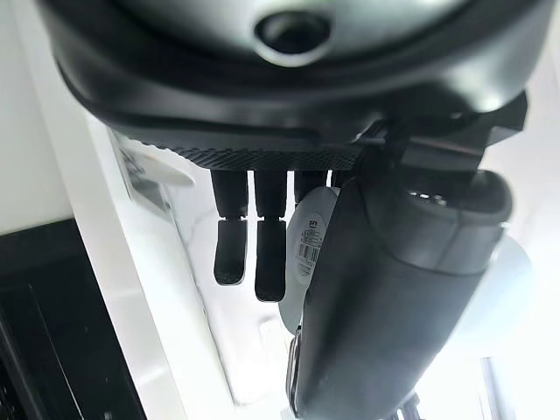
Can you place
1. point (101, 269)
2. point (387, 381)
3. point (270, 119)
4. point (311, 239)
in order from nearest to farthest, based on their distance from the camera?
point (270, 119) → point (387, 381) → point (311, 239) → point (101, 269)

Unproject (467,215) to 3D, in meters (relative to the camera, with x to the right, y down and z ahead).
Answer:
(0.036, -0.001, 0.055)

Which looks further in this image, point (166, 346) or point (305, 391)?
point (166, 346)

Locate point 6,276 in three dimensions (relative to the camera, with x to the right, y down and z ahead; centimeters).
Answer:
(-29.4, 5.7, 26.5)

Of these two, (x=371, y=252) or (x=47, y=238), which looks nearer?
(x=371, y=252)

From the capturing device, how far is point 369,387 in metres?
0.08

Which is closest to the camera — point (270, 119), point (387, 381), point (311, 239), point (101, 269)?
point (270, 119)

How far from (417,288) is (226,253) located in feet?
0.36

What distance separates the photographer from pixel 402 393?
0.08 meters

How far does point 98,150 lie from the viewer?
27.1 centimetres

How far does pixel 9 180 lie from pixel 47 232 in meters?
0.07

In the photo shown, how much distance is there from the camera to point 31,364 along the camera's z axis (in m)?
0.27

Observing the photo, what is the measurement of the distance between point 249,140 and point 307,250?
7.7 centimetres

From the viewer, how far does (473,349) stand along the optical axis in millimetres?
84

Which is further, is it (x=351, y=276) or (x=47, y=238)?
(x=47, y=238)

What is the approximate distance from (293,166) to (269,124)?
0.05 meters

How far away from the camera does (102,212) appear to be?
270 mm

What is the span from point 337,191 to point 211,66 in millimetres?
79

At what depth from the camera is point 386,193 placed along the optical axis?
5.9 centimetres

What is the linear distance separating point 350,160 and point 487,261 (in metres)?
0.06

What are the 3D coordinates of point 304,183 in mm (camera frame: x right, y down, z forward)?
(6, -20, 140)

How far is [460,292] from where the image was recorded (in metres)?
0.06

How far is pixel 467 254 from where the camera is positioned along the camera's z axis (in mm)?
58
